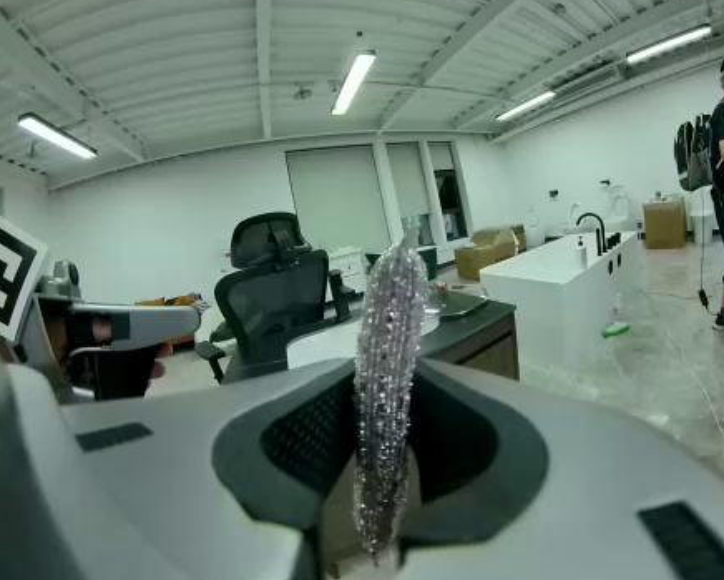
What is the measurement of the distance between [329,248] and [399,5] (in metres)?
3.29

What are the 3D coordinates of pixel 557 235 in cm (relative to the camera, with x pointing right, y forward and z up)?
(390.0, 408.0, 95.1)

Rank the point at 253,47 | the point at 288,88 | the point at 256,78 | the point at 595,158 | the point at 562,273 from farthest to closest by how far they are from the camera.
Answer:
the point at 595,158, the point at 288,88, the point at 256,78, the point at 253,47, the point at 562,273

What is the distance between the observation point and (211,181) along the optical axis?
3.17 metres

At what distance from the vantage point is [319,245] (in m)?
3.93

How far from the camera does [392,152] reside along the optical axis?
4091 millimetres

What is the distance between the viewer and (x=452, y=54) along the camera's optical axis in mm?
1743

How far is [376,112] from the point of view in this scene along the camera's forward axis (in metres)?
3.31

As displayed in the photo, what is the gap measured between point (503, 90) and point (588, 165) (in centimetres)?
204.9

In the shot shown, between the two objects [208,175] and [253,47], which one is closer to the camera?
[253,47]

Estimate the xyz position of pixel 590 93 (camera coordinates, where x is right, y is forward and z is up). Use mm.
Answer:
(3545, 2182, 2883)

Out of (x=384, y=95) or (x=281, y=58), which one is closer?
(x=281, y=58)

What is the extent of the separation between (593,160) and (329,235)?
4.77 m

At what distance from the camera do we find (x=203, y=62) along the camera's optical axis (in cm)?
150.5

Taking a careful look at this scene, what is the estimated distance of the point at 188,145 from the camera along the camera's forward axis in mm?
2849

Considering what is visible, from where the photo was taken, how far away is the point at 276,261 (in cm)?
90.5

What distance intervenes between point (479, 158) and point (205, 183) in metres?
5.08

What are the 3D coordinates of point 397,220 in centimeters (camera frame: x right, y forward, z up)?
(61.3, 420.3, 120.3)

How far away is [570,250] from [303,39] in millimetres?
2951

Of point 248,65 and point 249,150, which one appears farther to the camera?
point 249,150

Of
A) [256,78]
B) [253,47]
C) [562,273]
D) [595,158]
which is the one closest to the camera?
[562,273]

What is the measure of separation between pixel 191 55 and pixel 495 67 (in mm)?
3481

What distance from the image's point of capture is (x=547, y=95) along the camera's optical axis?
234.6 cm
